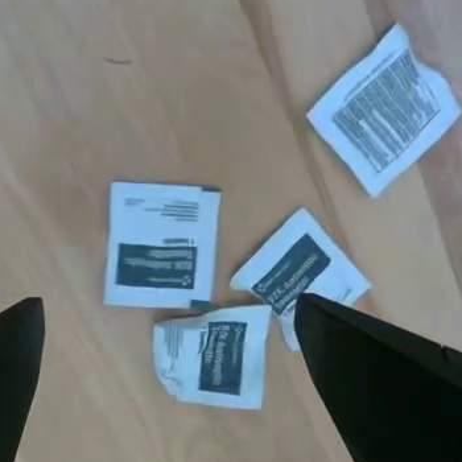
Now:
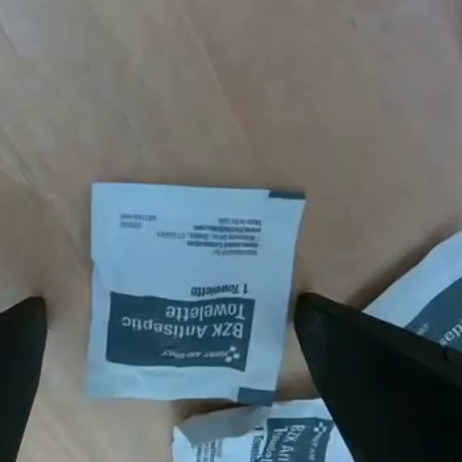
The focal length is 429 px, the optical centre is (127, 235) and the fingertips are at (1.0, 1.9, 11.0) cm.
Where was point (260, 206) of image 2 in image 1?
[198, 195]
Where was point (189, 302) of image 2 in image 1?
[161, 248]
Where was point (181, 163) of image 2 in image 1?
[157, 172]
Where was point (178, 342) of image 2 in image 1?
[156, 272]
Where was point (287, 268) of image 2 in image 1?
[213, 229]
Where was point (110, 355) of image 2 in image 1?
[118, 280]
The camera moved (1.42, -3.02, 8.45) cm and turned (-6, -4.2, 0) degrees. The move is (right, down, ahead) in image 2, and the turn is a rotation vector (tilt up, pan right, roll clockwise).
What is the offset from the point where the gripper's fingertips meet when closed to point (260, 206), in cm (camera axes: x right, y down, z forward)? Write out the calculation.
Match in image 1: (198, 195)
Lens distortion: small
Corrected for the turn = (198, 195) rotated by (6, 4.2, 0) degrees = (232, 148)
Disparity in y = 148 - 206 = -58 px
Pixels from centre = 148 - 235 = -87 px
Depth = (focal length * move down - pixels from centre * move ahead) / disparity = (429 * (-3.02) - (-87) * 8.45) / (-58) = (-1295.58 - (-735.15)) / (-58) = -560.43 / (-58) = 9.7 cm
Right of the camera = (x - centre x) * depth / focal length = (260 - 127) * 9.7 / 429 = 3.0 cm
Down from the camera = (y - centre y) * depth / focal length = (206 - 235) * 9.7 / 429 = -0.7 cm
Offset = (right, down, depth) - fingertips = (3.0, -0.7, 9.7) - (1.0, 1.9, 11.0) = (2.0, -2.6, -1.3) cm
Between the fingers? no
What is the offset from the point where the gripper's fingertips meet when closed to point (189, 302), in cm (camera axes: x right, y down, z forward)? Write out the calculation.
Match in image 1: (161, 248)
Lens distortion: small
Corrected for the turn = (161, 248) rotated by (6, 4.2, 0) degrees = (193, 203)
Disparity in y = 203 - 302 = -99 px
Pixels from centre = 203 - 235 = -32 px
Depth = (focal length * move down - pixels from centre * move ahead) / disparity = (429 * (-3.02) - (-32) * 8.45) / (-99) = (-1295.58 - (-270.4)) / (-99) = -1025.18 / (-99) = 10.4 cm
Right of the camera = (x - centre x) * depth / focal length = (189 - 127) * 10.4 / 429 = 1.5 cm
Down from the camera = (y - centre y) * depth / focal length = (302 - 235) * 10.4 / 429 = 1.6 cm
Offset = (right, down, depth) - fingertips = (1.5, 1.6, 10.4) - (1.0, 1.9, 11.0) = (0.5, -0.3, -0.6) cm
Between the fingers? yes
